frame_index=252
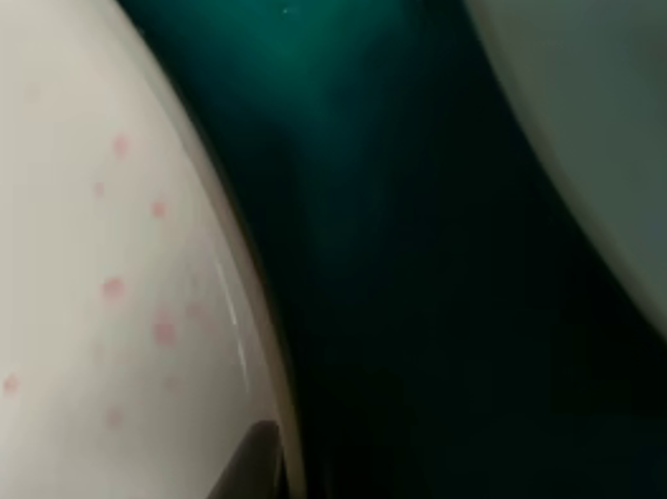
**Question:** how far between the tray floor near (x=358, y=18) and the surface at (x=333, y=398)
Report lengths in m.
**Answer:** About 0.046 m, straight-line.

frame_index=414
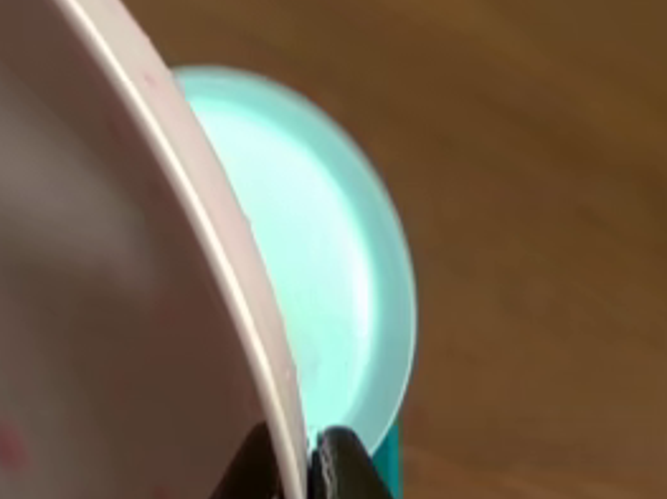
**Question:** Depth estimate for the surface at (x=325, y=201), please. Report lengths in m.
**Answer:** About 0.405 m.

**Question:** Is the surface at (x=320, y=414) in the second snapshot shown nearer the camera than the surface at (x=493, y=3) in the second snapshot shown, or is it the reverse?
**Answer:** the surface at (x=320, y=414) in the second snapshot shown

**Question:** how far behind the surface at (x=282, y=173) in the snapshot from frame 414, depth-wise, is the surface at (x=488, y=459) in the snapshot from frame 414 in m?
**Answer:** 0.066 m.

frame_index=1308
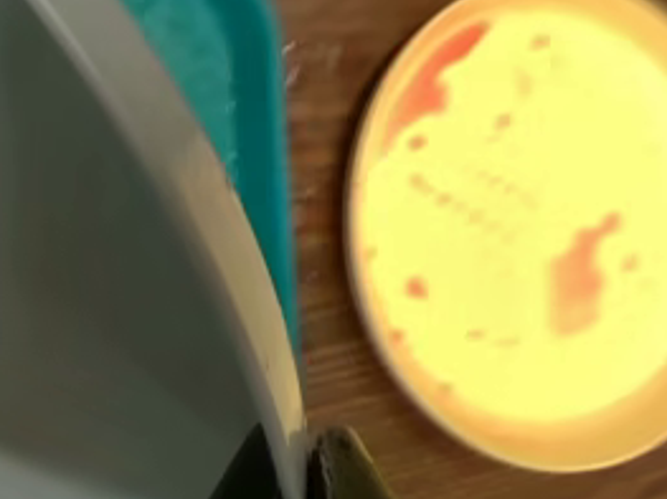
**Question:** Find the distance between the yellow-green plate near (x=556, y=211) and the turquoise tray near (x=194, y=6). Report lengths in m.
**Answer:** Roughly 0.163 m in a straight line.

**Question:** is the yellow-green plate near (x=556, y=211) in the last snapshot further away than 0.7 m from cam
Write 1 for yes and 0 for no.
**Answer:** 0

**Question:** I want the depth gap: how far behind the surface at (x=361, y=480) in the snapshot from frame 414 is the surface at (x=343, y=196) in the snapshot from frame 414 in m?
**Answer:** Approximately 0.327 m.

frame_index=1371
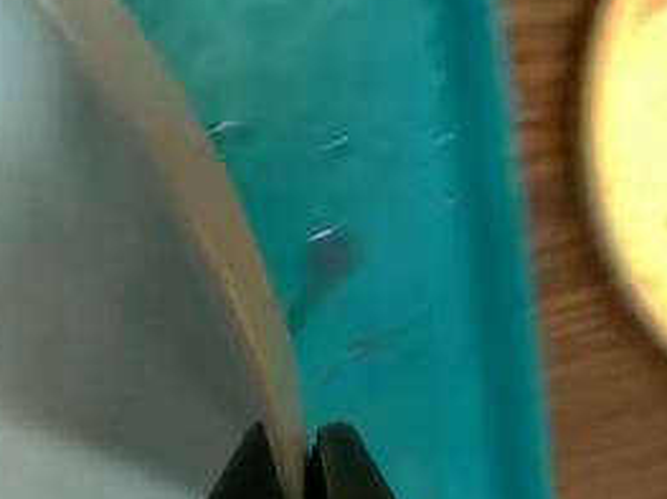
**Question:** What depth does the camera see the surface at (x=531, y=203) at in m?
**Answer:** I'd say 0.252 m.

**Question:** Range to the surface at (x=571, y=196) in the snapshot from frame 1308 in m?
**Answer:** It's 0.335 m away.

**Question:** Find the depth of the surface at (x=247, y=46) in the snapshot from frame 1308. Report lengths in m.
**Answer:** About 0.280 m from the camera.

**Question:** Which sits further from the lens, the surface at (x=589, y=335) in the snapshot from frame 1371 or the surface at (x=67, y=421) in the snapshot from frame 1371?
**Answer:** Looks like the surface at (x=589, y=335) in the snapshot from frame 1371.

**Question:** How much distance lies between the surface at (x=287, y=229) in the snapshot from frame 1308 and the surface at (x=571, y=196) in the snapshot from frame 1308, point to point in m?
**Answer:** The distance is about 0.123 m.

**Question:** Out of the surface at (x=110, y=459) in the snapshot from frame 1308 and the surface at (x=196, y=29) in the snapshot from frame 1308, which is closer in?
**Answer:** The surface at (x=110, y=459) in the snapshot from frame 1308 is nearer the lens.

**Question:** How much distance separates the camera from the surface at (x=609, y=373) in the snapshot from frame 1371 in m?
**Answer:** 0.263 m.

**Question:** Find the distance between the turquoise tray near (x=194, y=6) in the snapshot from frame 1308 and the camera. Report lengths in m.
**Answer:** About 0.279 m.

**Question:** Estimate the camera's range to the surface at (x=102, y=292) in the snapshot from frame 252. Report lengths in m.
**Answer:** Approximately 0.109 m.

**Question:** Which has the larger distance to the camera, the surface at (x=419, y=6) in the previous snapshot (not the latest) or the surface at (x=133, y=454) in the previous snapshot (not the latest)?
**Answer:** Farther: the surface at (x=419, y=6) in the previous snapshot (not the latest)

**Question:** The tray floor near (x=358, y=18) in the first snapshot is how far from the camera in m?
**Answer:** Depth: 0.093 m.

